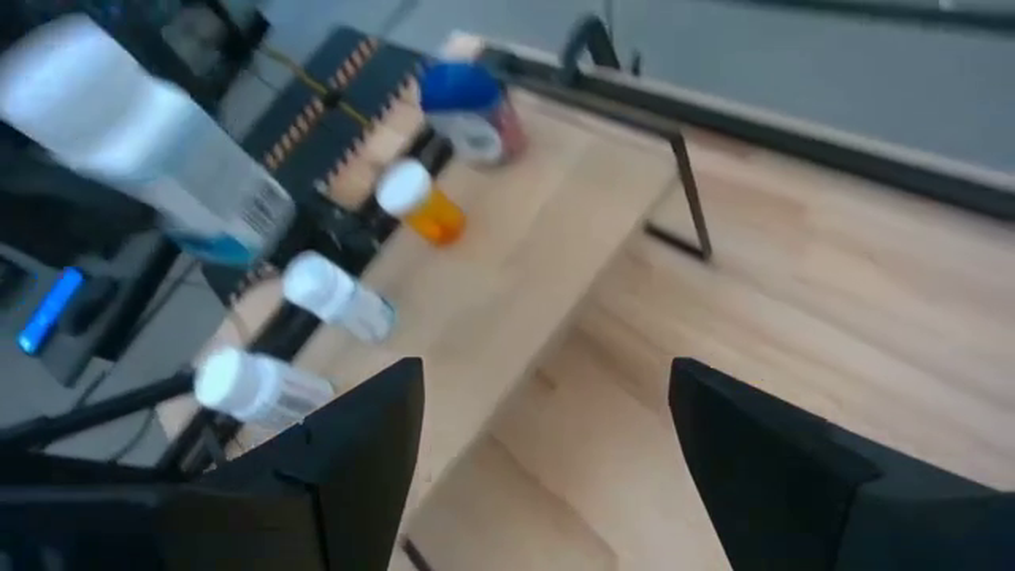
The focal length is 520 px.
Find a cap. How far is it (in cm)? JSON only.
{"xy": [406, 181], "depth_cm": 40.3}
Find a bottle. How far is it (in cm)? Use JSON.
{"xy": [322, 287], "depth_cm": 37.3}
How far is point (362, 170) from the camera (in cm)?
79.2
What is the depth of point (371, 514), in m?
0.08
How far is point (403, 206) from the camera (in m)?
0.39
